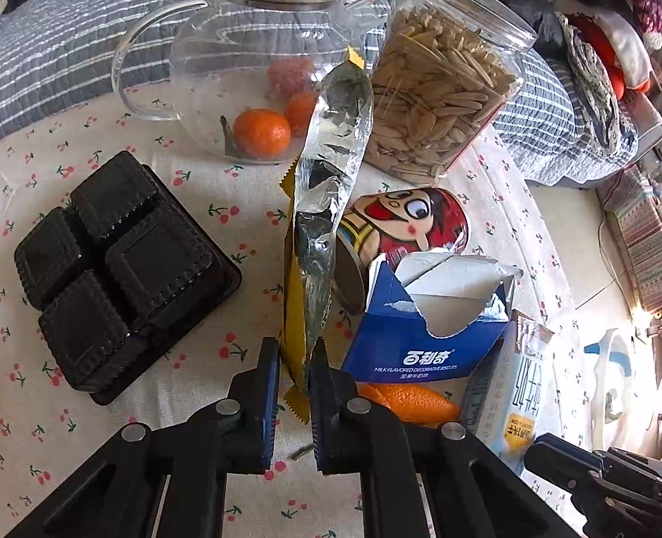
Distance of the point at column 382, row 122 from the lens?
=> 7.9 in
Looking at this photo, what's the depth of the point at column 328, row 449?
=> 2.6 in
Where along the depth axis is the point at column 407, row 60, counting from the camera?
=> 5.9 in
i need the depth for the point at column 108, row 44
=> 6.6 in
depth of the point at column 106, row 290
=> 4.8 in
